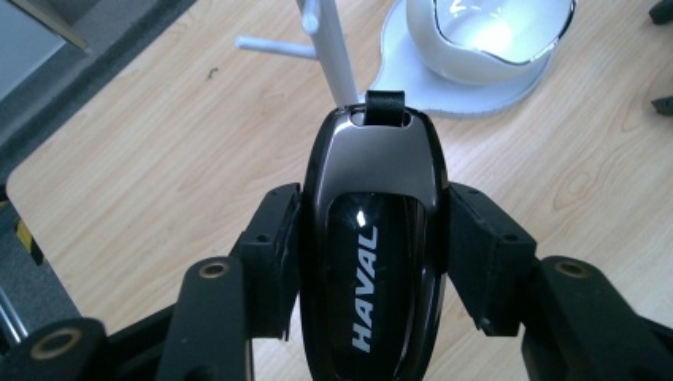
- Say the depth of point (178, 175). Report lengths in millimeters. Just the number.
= 377
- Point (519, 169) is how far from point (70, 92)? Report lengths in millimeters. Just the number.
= 1408
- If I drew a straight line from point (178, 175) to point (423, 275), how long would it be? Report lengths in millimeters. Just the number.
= 348
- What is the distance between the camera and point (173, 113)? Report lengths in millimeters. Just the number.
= 398
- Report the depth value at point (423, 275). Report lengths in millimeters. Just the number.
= 93
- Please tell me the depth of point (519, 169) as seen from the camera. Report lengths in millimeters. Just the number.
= 320
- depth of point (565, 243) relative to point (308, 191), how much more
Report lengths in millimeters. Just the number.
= 202
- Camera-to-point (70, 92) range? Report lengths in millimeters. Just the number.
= 1167
